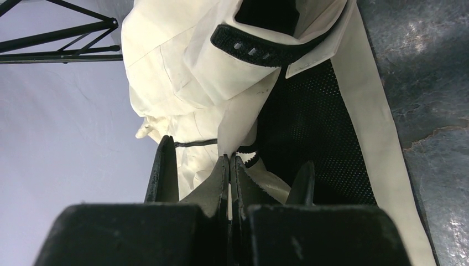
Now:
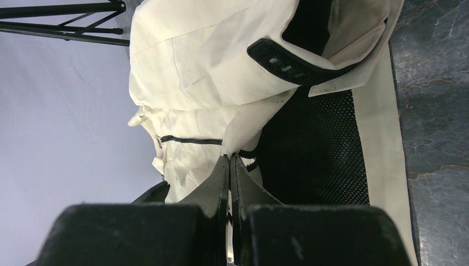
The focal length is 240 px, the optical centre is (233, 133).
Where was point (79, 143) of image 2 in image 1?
[93, 161]
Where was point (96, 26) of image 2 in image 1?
[92, 46]
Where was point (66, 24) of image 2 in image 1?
[64, 48]
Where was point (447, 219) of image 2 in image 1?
[449, 185]
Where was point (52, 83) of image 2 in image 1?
[60, 107]
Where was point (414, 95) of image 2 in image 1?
[394, 59]
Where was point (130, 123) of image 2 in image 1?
[137, 136]
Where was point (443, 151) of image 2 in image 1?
[432, 114]
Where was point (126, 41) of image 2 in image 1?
[121, 55]
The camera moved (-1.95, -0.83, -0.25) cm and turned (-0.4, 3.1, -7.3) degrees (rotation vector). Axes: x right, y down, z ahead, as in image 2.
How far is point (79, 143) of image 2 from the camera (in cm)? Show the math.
Match in image 1: (93, 161)
Lens distortion: small
With the camera's turn undone = (93, 161) rotated by (0.4, -3.1, 7.3) degrees = (73, 141)
Shift in x = 73 − 79 = -6 px, too small to triangulate
Depth by eye ≈ 76.1 cm
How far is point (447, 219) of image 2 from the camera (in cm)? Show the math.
Match in image 1: (449, 185)
Lens distortion: small
With the camera's turn undone = (449, 185) rotated by (0.4, -3.1, 7.3) degrees = (419, 206)
Shift in x = 419 − 447 = -28 px
Pixels from centre = 419 − 233 = 186 px
Depth = (focal length × move right − pixels from centre × move ahead) ÷ shift = (240 × (-1.95) − 186 × (-0.25)) ÷ (-28) = (-468 − (-46.5)) ÷ (-28) = -421.5 ÷ (-28) = 15.1 cm
